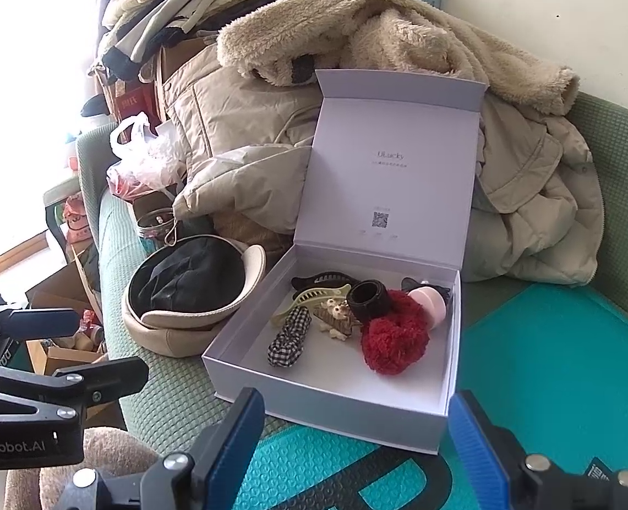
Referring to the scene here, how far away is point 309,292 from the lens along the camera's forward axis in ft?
1.398

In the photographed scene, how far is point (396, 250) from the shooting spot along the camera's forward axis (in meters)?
0.421

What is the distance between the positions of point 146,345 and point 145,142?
1.216ft

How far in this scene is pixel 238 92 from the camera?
49.1cm

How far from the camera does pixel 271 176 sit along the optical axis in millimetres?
437

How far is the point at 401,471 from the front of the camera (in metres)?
0.238

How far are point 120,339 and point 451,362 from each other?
0.420 meters

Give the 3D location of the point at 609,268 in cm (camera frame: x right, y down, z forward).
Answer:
(52.2, 0.2, 43.4)

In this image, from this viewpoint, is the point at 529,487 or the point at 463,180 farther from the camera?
the point at 463,180

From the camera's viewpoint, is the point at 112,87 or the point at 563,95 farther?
the point at 112,87

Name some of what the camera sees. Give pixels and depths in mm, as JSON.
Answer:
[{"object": "white cardboard box", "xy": [358, 408], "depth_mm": 247}]

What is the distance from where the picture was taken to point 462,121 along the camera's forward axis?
0.407m

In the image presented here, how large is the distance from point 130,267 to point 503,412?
1.987ft

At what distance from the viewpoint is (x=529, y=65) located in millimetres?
449

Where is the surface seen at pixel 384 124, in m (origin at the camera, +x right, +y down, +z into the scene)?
(0.092, -0.184, 0.441)

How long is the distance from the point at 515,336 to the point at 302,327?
268 millimetres

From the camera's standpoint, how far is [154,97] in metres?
0.833

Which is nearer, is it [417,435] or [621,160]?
[417,435]
